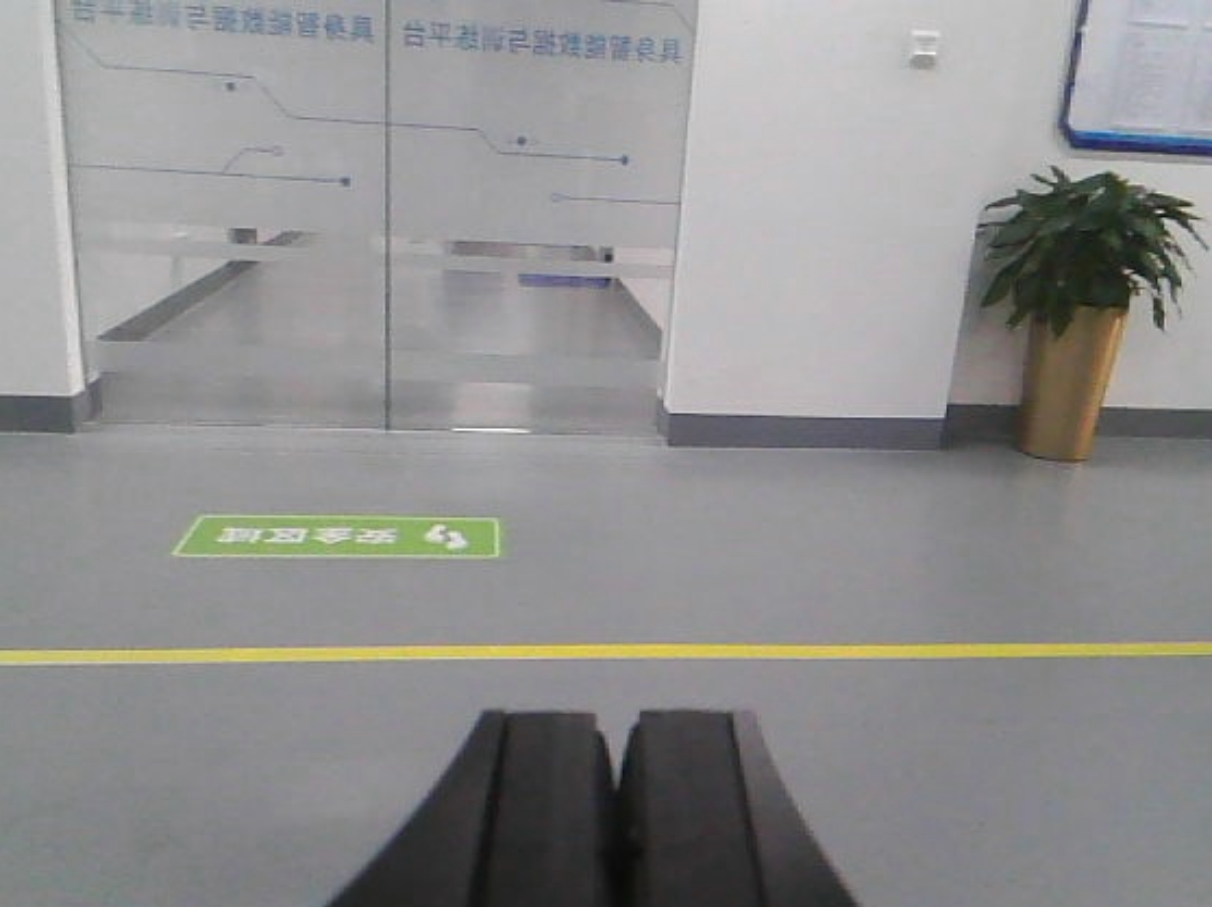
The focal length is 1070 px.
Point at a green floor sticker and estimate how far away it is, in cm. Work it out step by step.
Position in the image: (336, 536)
Opposite edges: (183, 536), (501, 536)
Apparent size = 501 - 183 = 318 px
Real size ≈ 76.7 cm
Distance from the camera = focal length · real size / apparent size = 1070 · 76.7 / 318 = 258.1 cm
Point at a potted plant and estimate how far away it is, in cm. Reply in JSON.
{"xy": [1080, 303], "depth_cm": 343.7}
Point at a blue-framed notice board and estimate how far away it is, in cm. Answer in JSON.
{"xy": [1200, 77], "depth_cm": 363.3}
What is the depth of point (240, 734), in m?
1.804
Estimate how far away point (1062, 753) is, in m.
1.893
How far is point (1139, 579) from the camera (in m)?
2.673
